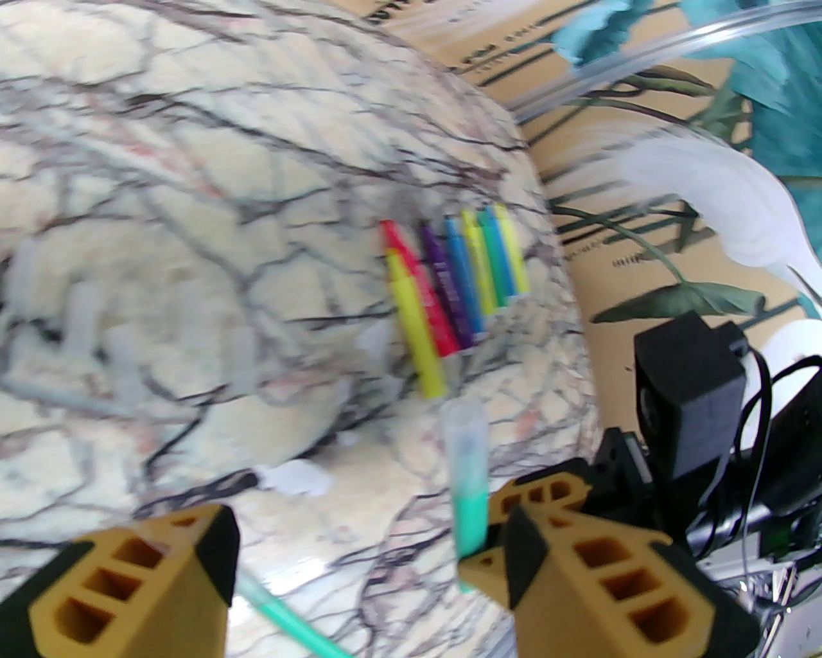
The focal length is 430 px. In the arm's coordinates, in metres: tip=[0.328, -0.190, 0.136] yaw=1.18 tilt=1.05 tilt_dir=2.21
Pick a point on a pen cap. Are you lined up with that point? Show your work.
Pen cap: pixel (463, 421)
Going straight down, the gripper lands at: (174, 484)
Gap right in the picture ~ 0.044 m
Gap up in the picture ~ 0.024 m
Picture right, in the arm's axes = (cos(yaw), sin(yaw)) = (cos(1.18), sin(1.18)) = (0.381, 0.925)
Picture up, in the arm's axes = (-sin(yaw), cos(yaw)) = (-0.925, 0.381)
Move = gap right * picture right + gap up * picture up = 0.044 * (0.381, 0.925) + 0.024 * (-0.925, 0.381) = (-0.005, 0.050) m
Goal = tip + move = (0.328, -0.190) + (-0.005, 0.050) = (0.323, -0.140) m
Distance to move = sqrt((-0.005)**2 + 0.050**2) = 0.050 m
Lined up (within 0.02 m)? 0.050 >= 0.02, so no
